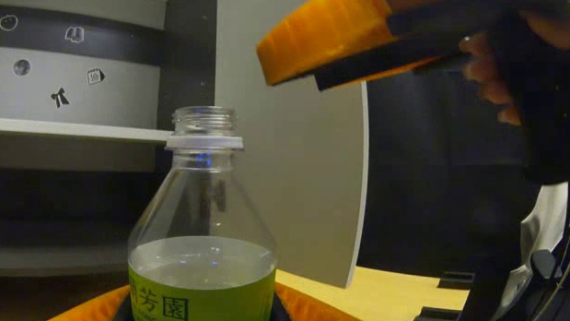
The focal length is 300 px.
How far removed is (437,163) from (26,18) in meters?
1.350

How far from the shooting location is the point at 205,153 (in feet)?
0.332

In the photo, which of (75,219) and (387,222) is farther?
(387,222)

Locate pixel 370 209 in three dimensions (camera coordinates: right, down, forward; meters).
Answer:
(0.359, 0.224, 1.164)

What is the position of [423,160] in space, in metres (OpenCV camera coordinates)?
(0.539, 0.008, 1.052)

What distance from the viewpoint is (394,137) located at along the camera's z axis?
1110 millimetres

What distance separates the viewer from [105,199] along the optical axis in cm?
54.9

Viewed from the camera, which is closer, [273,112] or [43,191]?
[273,112]

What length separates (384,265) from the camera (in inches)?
43.82

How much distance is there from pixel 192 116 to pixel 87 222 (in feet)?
1.771

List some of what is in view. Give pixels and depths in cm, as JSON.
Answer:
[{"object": "desk", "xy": [394, 295], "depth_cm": 52.6}]

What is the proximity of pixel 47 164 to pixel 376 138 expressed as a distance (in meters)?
1.103

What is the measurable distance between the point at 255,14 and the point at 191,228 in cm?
42.1

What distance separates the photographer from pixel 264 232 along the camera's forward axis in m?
0.110

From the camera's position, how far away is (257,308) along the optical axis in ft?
0.320

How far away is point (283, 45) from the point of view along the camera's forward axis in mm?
141

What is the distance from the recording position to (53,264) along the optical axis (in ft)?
0.871
